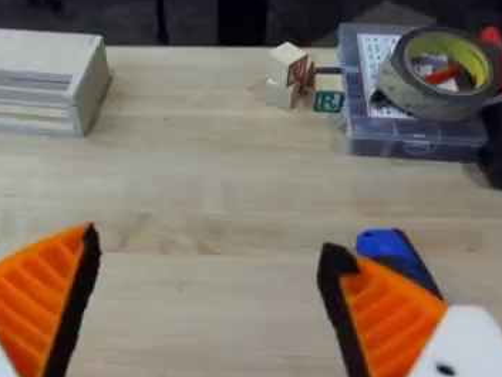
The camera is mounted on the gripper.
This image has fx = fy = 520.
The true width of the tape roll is 9.9cm.
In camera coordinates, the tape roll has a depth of 48.7cm.
